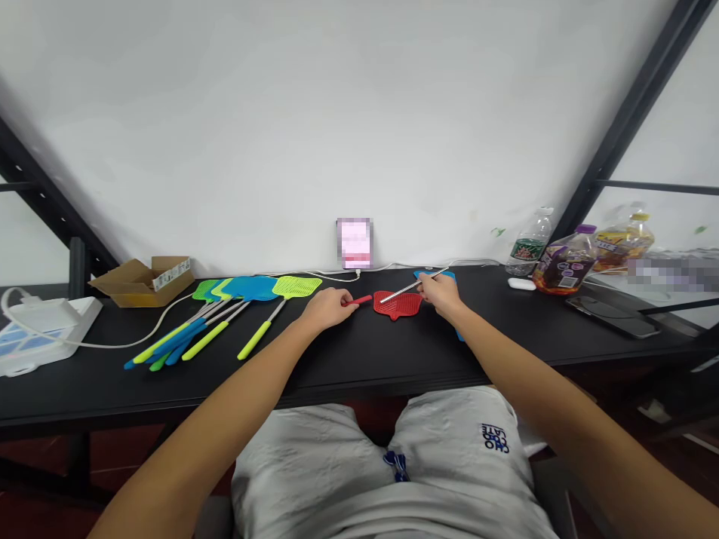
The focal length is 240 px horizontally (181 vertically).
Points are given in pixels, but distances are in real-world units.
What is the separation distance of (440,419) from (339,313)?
30.5 cm

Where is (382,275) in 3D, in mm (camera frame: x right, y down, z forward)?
(66, 20, 675)

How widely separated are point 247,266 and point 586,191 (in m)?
0.894

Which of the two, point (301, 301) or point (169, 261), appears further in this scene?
point (169, 261)

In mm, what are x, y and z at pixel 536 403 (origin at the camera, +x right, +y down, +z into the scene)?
(202, 202, 261)

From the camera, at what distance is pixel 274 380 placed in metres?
0.300

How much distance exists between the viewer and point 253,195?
1.994 feet

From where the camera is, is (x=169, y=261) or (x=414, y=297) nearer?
(x=414, y=297)

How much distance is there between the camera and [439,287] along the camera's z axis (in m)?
0.427

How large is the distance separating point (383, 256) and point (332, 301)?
293 mm

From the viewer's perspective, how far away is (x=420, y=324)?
1.469 feet

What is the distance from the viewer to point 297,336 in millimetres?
354

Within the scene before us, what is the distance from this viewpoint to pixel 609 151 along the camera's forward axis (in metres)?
0.495

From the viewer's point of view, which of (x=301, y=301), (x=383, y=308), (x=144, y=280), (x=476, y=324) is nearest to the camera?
(x=476, y=324)

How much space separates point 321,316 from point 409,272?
383 millimetres

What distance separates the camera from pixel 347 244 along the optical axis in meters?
0.588

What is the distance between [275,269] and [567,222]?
2.635 ft

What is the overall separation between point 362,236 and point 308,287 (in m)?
0.212

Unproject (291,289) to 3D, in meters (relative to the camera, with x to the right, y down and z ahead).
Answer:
(-0.157, 0.060, 0.570)

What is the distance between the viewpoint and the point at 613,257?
23.37 inches

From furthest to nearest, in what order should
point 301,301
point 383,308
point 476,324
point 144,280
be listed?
1. point 144,280
2. point 301,301
3. point 383,308
4. point 476,324

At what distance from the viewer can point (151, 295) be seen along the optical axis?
1.673ft
